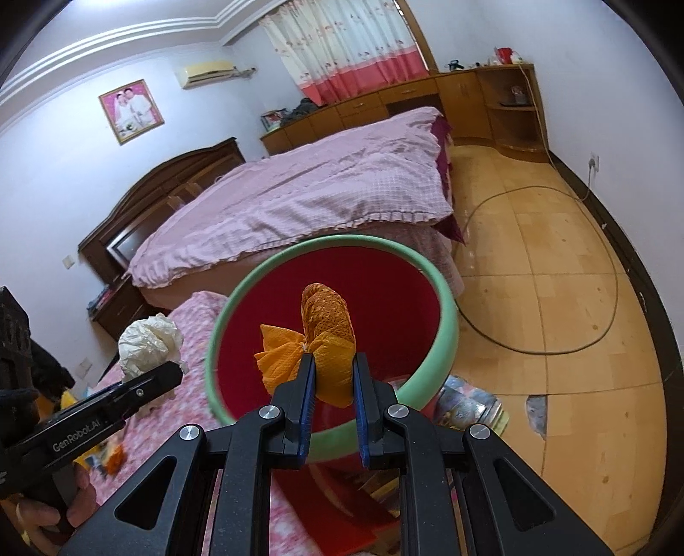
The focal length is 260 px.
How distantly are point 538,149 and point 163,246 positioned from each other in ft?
9.036

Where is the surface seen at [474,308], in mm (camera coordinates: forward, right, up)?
(842, 486, -53)

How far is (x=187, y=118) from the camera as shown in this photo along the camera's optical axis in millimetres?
2018

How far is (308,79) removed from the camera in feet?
7.681

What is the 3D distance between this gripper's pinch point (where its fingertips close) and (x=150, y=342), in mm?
132

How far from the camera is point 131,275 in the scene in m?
1.454

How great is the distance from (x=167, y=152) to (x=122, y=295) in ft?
4.842

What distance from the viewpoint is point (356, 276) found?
1.041 ft

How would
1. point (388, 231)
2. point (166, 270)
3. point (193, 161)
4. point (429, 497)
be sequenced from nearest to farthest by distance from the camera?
point (429, 497)
point (388, 231)
point (166, 270)
point (193, 161)

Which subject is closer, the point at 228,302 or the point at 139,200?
the point at 228,302

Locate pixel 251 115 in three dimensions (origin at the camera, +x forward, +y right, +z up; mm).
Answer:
(2788, -1122, 2343)

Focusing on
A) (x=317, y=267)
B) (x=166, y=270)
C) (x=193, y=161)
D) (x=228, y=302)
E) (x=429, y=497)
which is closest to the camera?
(x=429, y=497)

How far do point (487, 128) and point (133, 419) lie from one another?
2.804 metres

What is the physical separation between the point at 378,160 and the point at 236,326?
1.989ft

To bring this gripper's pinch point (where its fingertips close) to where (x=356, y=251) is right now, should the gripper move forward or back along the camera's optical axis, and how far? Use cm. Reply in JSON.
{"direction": "forward", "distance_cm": 17.2}

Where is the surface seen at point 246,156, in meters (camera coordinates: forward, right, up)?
(2.796, -1.091, 1.662)

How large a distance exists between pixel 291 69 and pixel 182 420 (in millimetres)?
3529

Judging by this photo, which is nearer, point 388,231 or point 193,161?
point 388,231

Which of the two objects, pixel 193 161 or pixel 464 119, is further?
pixel 193 161

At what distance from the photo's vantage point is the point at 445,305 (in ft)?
0.615

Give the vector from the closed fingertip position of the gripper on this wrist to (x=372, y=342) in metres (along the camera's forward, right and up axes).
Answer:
(0.232, 0.049, -0.033)

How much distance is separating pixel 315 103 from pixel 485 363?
3.088m

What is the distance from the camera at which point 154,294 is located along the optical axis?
4.543ft

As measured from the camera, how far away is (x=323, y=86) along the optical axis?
2.387 m

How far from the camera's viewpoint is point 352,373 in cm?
10.7

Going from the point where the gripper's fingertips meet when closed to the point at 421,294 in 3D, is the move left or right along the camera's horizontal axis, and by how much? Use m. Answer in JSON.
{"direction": "right", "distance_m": 0.084}

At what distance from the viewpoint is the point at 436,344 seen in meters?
0.161
